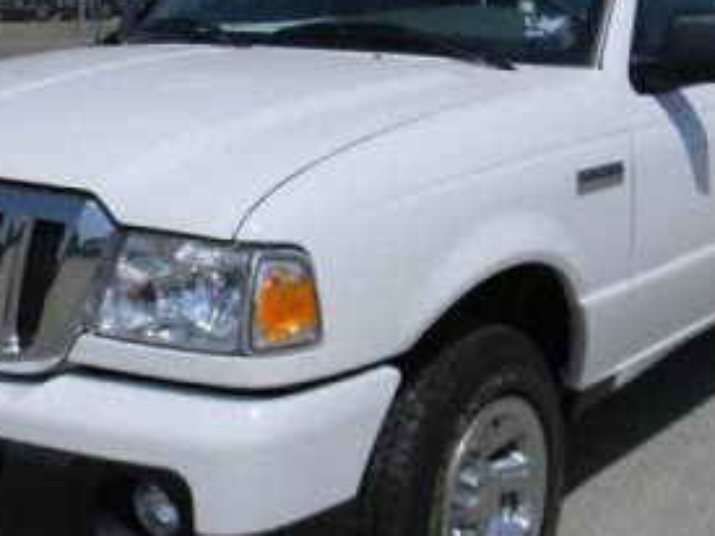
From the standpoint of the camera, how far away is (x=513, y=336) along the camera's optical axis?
325cm

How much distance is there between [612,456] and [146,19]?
2.13 m

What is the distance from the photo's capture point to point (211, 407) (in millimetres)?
2639

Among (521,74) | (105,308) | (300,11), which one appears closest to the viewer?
(105,308)

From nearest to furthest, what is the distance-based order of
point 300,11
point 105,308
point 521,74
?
point 105,308 < point 521,74 < point 300,11

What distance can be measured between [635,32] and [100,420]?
2054 mm

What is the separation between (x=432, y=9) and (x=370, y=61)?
1.43 ft

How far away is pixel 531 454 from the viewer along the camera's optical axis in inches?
135

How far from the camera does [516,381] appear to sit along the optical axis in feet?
10.7

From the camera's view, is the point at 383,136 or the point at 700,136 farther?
the point at 700,136

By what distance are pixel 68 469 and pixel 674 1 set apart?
98.5 inches

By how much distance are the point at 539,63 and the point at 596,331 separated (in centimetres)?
74

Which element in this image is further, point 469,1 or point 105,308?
point 469,1

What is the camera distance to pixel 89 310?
8.87 feet

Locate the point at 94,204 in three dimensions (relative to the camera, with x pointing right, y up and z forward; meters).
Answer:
(-0.52, 0.13, 2.72)

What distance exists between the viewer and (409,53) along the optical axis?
3.85 meters

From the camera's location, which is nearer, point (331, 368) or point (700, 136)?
point (331, 368)

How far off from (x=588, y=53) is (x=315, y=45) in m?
0.78

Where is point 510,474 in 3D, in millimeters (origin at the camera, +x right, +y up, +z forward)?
(365, -493, 3395)

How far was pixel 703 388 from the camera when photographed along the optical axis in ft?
18.2

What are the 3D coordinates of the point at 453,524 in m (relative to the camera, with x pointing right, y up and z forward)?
(0.21, -0.58, 3.19)

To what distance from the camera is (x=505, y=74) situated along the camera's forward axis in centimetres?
363

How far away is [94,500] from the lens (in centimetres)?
269
